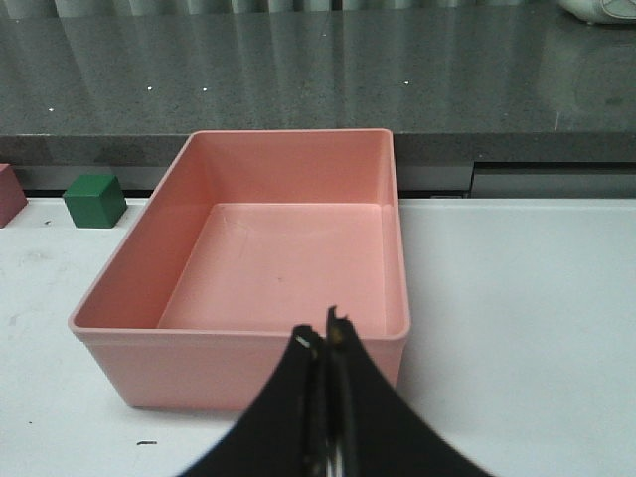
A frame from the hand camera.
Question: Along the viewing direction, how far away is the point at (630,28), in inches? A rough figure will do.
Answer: about 34 in

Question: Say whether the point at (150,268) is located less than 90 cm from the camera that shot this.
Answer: yes

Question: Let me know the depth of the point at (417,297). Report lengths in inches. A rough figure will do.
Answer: about 19 in

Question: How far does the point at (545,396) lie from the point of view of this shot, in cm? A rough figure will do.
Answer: about 40 cm

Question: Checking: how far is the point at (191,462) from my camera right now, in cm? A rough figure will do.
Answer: about 37 cm

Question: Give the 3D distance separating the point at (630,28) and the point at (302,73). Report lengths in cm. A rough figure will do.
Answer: about 59 cm

